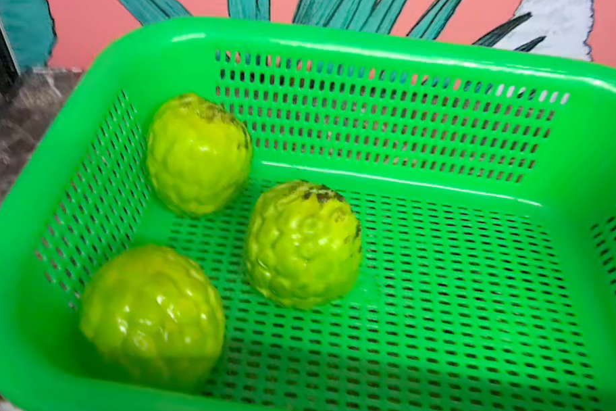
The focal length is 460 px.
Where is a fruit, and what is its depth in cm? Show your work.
Pixel: (150, 302)
Opposite edges: (93, 276), (219, 355)
Apparent size = √((219 - 93)² + (355 - 276)²) = 149 px
Physical size ≈ 7.1 cm
Depth = focal length · physical size / apparent size = 460 · 7.1 / 149 = 21.9 cm
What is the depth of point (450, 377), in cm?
26.6
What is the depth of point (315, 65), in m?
0.31
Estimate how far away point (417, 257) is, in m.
0.32
